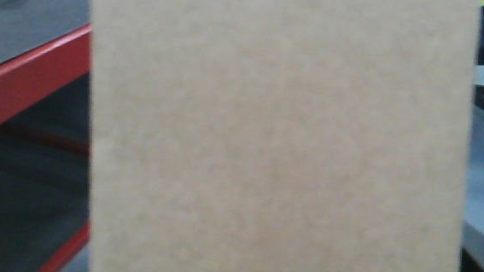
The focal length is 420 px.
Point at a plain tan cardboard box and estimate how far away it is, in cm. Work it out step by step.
Position in the image: (283, 55)
Endpoints: (94, 115), (469, 115)
Apparent size = 469 - 94 = 375 px
Physical size ≈ 5.8 cm
Depth = focal length × physical size / apparent size = 420 × 5.8 / 375 = 6.5 cm
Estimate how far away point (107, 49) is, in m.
0.065
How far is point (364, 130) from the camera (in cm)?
6.6
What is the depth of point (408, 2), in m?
0.064
